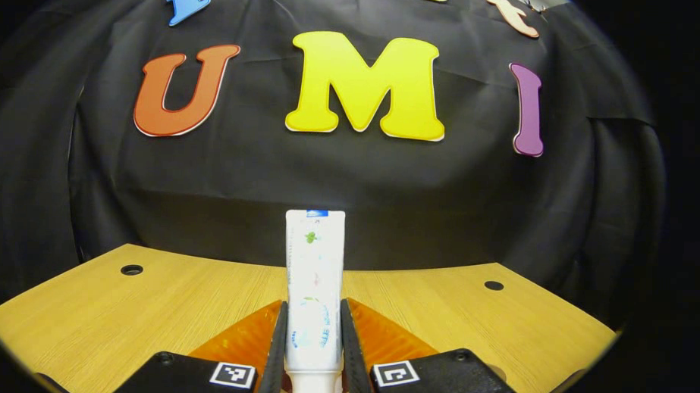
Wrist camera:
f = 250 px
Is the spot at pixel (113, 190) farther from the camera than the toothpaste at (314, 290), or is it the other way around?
The spot at pixel (113, 190).
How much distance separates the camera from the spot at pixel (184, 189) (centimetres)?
43.6 cm.
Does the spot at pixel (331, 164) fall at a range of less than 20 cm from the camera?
No.
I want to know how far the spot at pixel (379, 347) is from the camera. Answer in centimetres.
8.5 cm.
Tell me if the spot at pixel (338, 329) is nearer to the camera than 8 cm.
No.
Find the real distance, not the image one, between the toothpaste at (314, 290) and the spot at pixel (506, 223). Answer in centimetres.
60.7 cm.
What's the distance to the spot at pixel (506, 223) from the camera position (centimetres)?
54.1 cm.
